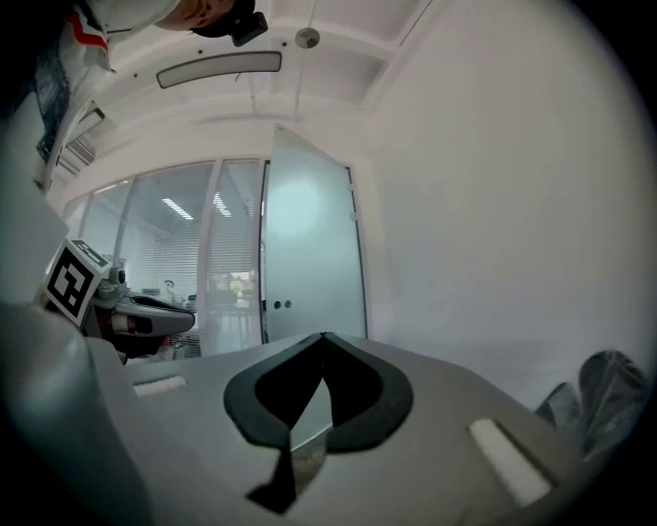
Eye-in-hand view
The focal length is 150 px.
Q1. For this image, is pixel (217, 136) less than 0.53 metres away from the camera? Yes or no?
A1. no

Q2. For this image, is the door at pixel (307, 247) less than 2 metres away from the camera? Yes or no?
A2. yes

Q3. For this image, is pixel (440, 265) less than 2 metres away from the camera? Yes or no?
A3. yes

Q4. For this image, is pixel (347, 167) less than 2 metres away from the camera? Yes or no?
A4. yes

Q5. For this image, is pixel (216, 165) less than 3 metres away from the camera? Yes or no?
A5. yes

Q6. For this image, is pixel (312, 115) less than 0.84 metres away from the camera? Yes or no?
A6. no

